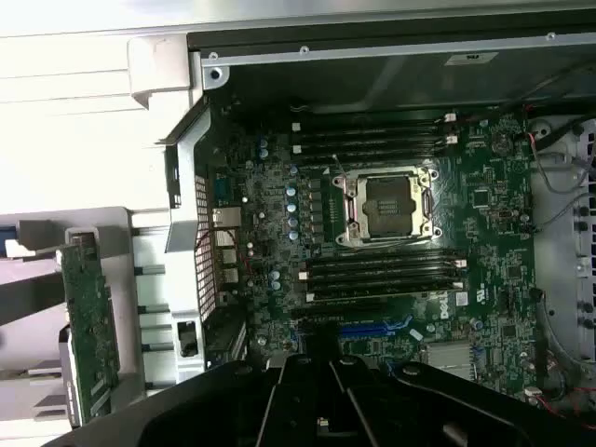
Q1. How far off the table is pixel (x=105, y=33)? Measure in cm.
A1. Roughly 0.0 cm

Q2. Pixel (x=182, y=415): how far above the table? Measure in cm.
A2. Roughly 28.1 cm

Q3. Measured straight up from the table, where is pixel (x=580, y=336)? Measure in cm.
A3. Roughly 0.0 cm

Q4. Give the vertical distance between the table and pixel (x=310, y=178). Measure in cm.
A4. Roughly 1.5 cm

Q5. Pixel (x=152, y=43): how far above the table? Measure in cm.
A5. Roughly 16.4 cm

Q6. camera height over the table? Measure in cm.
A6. Roughly 36.6 cm

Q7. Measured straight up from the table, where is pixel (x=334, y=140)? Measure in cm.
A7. Roughly 1.8 cm

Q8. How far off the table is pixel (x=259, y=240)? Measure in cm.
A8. Roughly 1.5 cm

